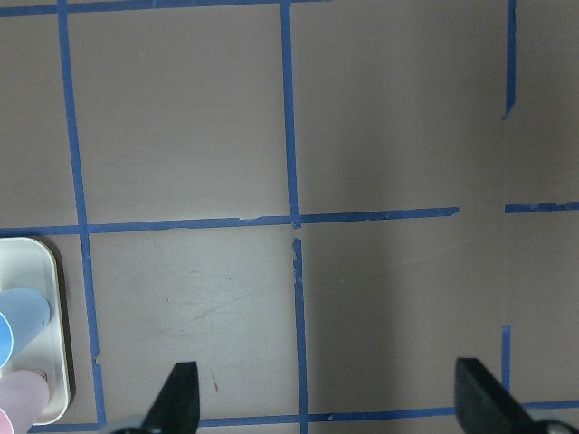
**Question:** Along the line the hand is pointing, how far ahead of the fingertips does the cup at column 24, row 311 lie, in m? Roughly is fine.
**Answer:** The cup at column 24, row 311: 0.26 metres.

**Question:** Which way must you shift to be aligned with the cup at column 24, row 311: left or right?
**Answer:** I'm going with left.

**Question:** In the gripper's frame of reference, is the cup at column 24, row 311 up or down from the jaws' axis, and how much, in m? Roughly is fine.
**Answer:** It's 0.07 metres down.

